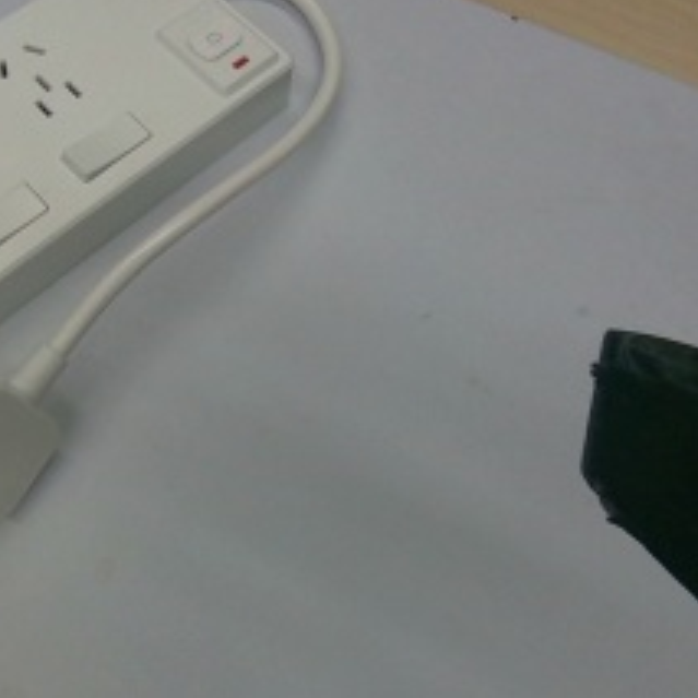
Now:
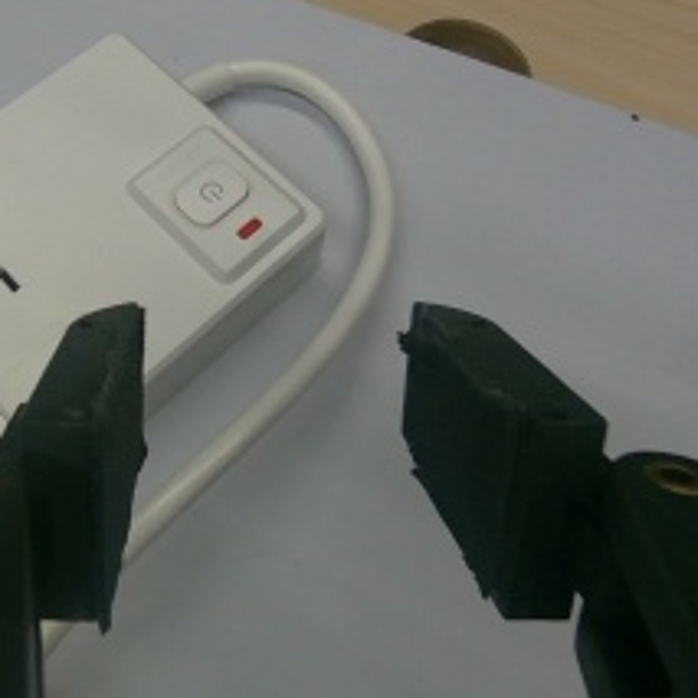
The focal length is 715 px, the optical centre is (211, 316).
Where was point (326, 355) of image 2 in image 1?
[290, 145]
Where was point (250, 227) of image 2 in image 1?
[241, 62]
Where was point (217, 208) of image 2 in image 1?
[218, 49]
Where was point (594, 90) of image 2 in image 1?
[494, 7]
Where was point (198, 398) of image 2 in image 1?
[201, 185]
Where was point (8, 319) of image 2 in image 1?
[74, 113]
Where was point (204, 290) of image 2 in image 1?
[210, 99]
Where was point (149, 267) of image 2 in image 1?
[171, 84]
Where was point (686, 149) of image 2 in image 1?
[549, 39]
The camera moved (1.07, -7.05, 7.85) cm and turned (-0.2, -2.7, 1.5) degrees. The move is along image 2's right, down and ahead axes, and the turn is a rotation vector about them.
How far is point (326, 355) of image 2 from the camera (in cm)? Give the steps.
In image 1: (290, 145)
Lens distortion: small
Corrected for the turn = (290, 145) rotated by (0.2, 2.7, -1.5) degrees = (320, 139)
Parallax in y = 139 - 355 = -216 px
Pixels from centre = 139 - 316 = -177 px
Depth = (focal length × move down - pixels from centre × move ahead) / parallax = (715 × (-7.05) - (-177) × 7.85) / (-216) = (-5040.75 - (-1389.45)) / (-216) = -3651.3 / (-216) = 16.9 cm
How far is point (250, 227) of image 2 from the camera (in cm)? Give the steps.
In image 1: (241, 62)
Lens distortion: small
Corrected for the turn = (241, 62) rotated by (0.2, 2.7, -1.5) degrees = (268, 57)
Parallax in y = 57 - 227 = -170 px
Pixels from centre = 57 - 316 = -259 px
Depth = (focal length × move down - pixels from centre × move ahead) / parallax = (715 × (-7.05) - (-259) × 7.85) / (-170) = (-5040.75 - (-2033.15)) / (-170) = -3007.6 / (-170) = 17.7 cm
